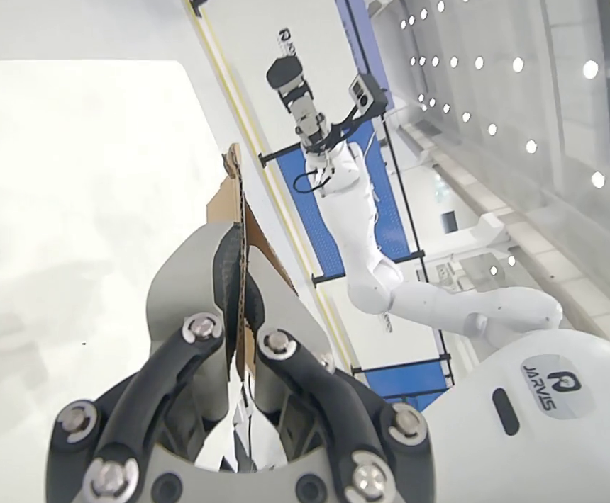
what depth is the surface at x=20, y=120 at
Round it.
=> Estimated at 0.3 m.
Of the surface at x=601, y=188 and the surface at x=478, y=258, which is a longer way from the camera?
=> I'd go with the surface at x=478, y=258.
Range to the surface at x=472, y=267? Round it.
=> That's 6.0 m.
